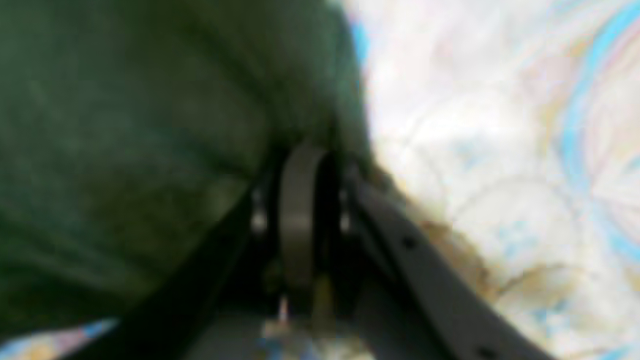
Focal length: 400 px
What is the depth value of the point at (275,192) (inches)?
Somewhere near 3.7 in.
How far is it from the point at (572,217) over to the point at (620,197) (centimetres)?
About 1.4 cm, straight-line.
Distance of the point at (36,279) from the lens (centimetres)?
Approximately 12.7 cm.
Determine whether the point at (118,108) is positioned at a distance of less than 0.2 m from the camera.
Yep
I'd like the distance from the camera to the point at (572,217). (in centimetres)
I'd say 11.5 cm.
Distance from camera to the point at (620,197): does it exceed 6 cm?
Yep
